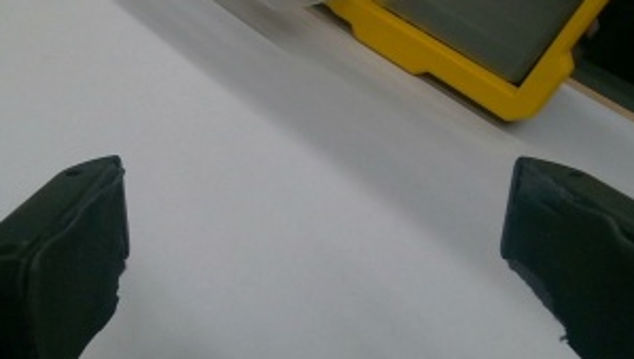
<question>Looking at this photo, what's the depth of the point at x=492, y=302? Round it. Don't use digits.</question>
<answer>nineteen centimetres</answer>
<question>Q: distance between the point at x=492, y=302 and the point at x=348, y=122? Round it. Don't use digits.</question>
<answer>eleven centimetres</answer>
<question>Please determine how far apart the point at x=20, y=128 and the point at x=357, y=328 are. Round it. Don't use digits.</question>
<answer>fourteen centimetres</answer>
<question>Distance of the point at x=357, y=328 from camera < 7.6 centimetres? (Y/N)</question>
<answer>N</answer>
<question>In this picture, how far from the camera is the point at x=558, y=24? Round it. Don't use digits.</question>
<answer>twenty-six centimetres</answer>
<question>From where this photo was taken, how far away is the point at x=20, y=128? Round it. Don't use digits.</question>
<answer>seventeen centimetres</answer>
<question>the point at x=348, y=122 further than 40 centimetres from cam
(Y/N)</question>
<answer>N</answer>
